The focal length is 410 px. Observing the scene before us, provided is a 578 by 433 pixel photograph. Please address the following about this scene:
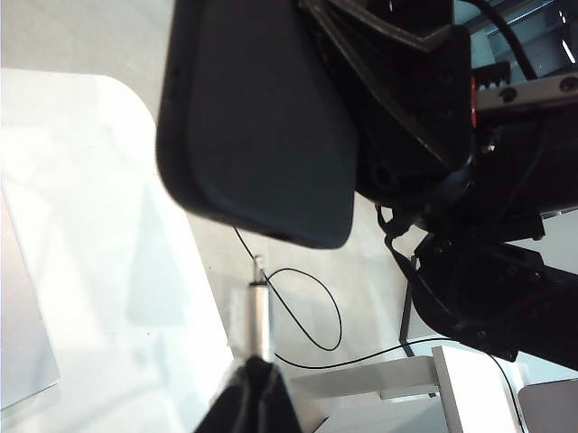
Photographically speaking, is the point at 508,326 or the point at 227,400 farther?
the point at 508,326

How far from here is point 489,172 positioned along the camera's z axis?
219 mm

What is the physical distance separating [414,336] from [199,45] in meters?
3.069

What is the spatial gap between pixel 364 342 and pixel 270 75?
7.843 ft

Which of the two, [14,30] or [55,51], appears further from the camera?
[55,51]

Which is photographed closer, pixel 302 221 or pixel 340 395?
pixel 302 221

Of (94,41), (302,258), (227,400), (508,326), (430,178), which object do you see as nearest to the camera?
(227,400)

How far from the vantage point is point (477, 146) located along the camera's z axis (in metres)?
0.185

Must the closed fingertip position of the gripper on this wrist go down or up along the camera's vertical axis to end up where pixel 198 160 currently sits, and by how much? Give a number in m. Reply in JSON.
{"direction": "up", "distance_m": 0.049}

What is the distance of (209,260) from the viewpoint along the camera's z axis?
1.487m

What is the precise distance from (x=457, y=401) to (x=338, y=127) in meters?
0.876

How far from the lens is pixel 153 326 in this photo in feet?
1.285

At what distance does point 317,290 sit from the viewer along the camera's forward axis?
6.812 feet

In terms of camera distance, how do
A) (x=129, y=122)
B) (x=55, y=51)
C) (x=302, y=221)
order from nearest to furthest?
(x=302, y=221)
(x=129, y=122)
(x=55, y=51)

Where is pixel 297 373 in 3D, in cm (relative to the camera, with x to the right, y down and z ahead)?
(0.3, 64.8, 170.2)

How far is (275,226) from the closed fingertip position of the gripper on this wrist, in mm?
37

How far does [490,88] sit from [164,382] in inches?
14.06

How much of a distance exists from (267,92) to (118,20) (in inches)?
66.03

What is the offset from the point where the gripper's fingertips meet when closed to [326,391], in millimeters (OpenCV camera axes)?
(84, 401, 944)

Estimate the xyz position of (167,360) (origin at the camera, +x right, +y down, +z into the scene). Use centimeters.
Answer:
(-12.3, 13.6, 39.2)

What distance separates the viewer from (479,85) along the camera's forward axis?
174mm

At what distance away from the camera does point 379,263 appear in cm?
295.9

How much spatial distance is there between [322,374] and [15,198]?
89.1 cm

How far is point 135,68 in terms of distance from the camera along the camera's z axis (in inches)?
58.34

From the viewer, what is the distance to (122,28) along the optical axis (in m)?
1.493

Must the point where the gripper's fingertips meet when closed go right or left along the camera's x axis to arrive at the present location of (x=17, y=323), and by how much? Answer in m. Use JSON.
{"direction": "left", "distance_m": 0.179}

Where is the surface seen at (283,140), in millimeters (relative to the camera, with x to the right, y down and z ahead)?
(-4, -21, 108)
